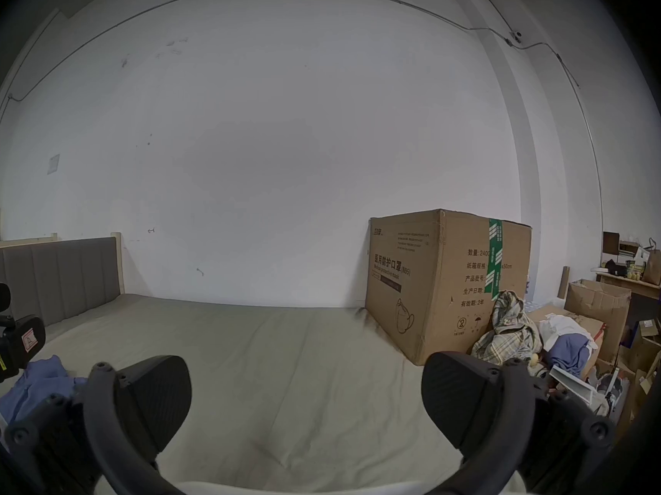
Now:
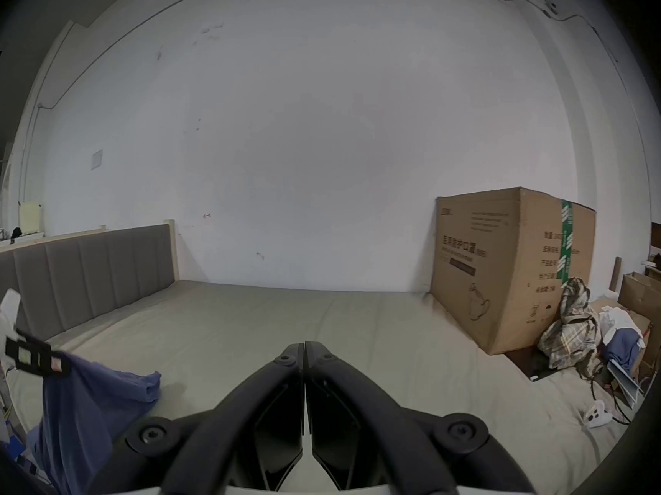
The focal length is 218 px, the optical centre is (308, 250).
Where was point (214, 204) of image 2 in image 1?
[158, 219]
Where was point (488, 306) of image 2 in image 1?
[412, 320]
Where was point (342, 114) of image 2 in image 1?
[284, 137]
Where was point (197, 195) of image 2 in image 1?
[143, 210]
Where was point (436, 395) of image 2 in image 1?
[355, 403]
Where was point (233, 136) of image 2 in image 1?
[181, 153]
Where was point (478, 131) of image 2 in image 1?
[417, 154]
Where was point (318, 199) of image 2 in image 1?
[255, 218]
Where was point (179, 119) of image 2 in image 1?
[133, 131]
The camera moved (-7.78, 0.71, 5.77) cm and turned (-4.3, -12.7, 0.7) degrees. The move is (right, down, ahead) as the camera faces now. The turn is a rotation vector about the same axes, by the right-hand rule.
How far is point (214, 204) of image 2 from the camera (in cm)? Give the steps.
Same point in image 1: (158, 219)
Lens distortion: too large to triangulate
Estimated depth ≈ 114.9 cm
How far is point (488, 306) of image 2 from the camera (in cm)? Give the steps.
Same point in image 1: (412, 320)
Lens distortion: too large to triangulate
Estimated depth ≈ 52.2 cm
